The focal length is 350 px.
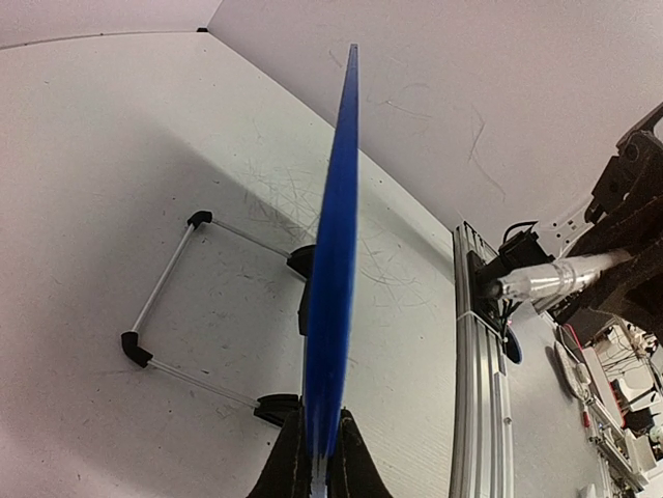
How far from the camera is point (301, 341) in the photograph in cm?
29.8

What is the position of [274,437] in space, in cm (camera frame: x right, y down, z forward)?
(-3.4, 13.7, 22.3)

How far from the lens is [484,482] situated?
0.951 ft

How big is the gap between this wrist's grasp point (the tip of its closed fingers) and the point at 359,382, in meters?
0.228

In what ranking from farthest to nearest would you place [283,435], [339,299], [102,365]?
[102,365] → [283,435] → [339,299]

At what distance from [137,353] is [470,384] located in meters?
0.377

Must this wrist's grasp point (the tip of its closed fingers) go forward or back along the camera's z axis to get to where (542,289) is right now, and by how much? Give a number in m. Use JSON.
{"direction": "back", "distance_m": 0.018}

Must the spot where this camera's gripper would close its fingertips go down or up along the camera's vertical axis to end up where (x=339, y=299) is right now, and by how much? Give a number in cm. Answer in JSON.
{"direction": "up", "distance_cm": 4.3}

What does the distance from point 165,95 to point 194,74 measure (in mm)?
114

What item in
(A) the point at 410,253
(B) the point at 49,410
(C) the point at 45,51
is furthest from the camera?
(A) the point at 410,253

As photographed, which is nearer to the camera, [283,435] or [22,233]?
[283,435]

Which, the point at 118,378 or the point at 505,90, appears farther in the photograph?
the point at 505,90

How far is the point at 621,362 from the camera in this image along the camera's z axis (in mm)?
2253

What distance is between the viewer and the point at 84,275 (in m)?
0.210

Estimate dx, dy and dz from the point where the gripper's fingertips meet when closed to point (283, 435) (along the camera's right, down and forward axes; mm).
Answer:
(-10, -5, -17)

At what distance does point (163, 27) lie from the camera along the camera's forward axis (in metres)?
0.562

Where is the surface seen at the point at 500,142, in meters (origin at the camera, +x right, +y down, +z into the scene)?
(0.367, -0.205, 0.644)

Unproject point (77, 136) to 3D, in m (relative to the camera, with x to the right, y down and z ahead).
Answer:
(-0.239, -0.103, 0.276)

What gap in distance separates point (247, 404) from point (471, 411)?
0.276 meters

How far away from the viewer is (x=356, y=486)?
0.192ft

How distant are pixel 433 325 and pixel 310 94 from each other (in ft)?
1.737

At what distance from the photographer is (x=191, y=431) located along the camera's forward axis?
192 millimetres

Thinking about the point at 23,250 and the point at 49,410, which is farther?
the point at 23,250

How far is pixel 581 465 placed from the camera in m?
0.454

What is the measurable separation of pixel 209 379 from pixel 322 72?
2.122 feet

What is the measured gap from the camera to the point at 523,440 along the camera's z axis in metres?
0.395

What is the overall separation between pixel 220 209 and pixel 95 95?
21.0 centimetres
